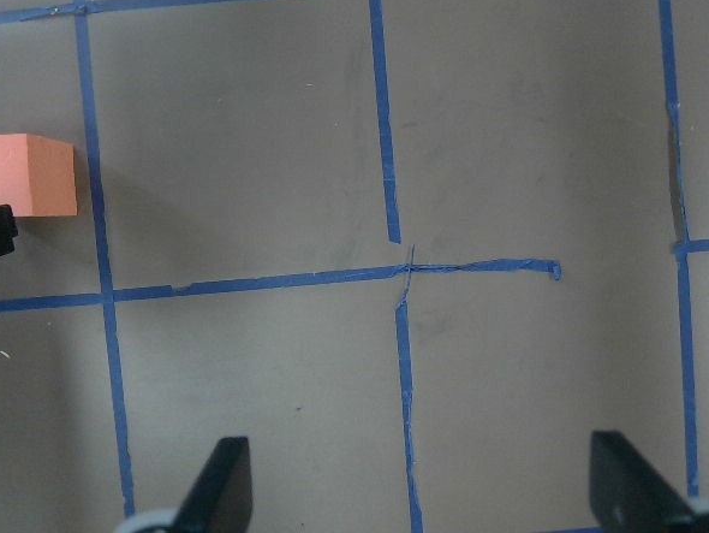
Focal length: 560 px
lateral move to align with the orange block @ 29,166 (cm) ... left 26.3
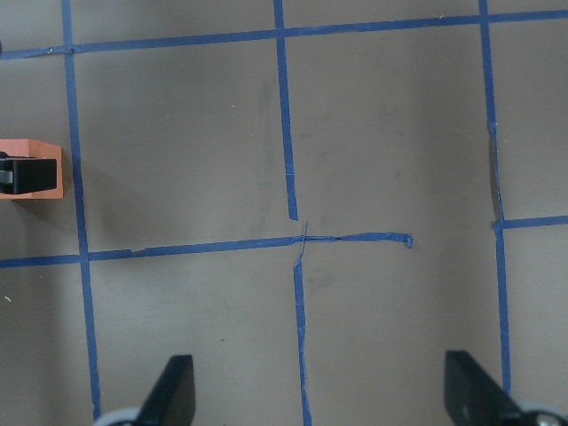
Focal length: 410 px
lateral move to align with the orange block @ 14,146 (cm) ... left 28.3
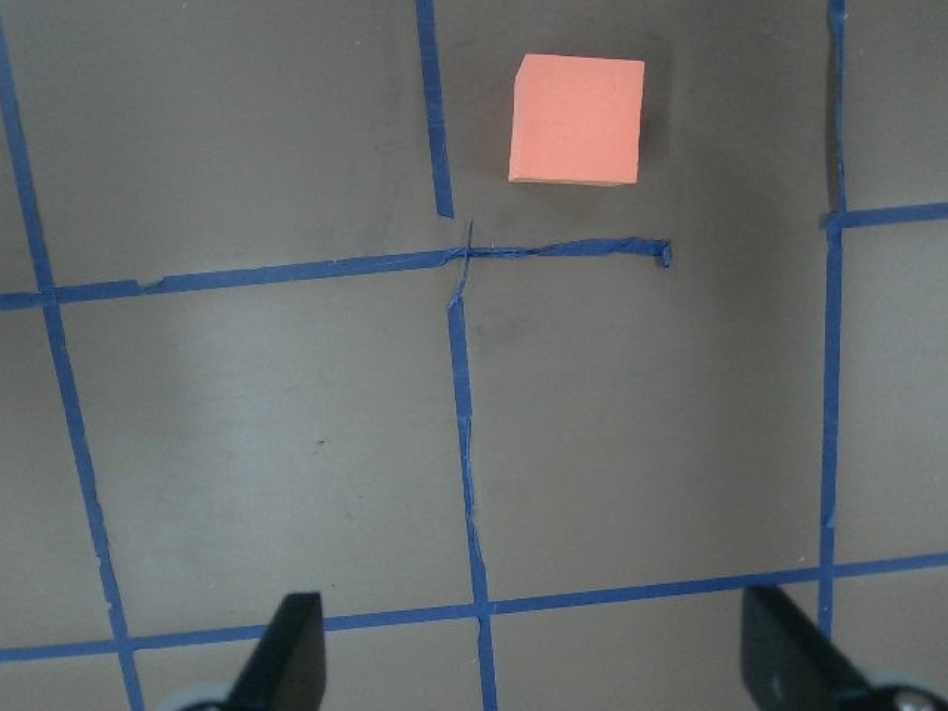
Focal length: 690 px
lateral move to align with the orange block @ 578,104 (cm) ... right 3.7
